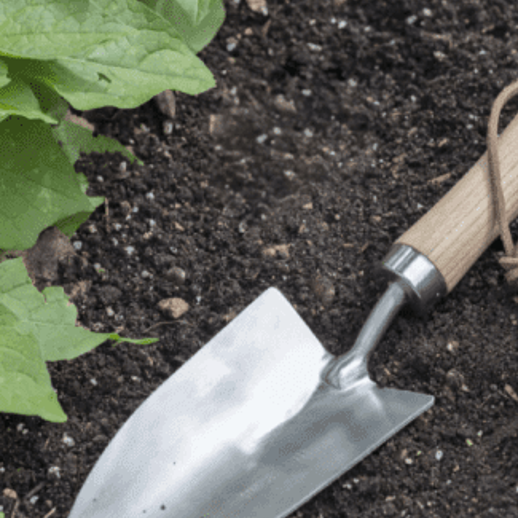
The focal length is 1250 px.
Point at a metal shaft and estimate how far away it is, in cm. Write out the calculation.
Pixel: (367, 340)
Endpoints: (335, 388), (402, 286)
Span in pixels = sqrt((402 - 335)**2 + (388 - 286)**2) = 122 px
Physical span ~ 4.8 cm
Depth = focal length * physical span / span in pixels = 1250 * 4.8 / 122 = 49.2 cm
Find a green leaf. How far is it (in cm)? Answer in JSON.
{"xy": [177, 13], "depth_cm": 54.8}
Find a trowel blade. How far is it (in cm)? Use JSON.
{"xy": [225, 451], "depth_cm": 47.7}
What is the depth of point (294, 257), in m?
0.535
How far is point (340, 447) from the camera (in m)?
0.474
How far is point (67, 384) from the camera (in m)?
0.498
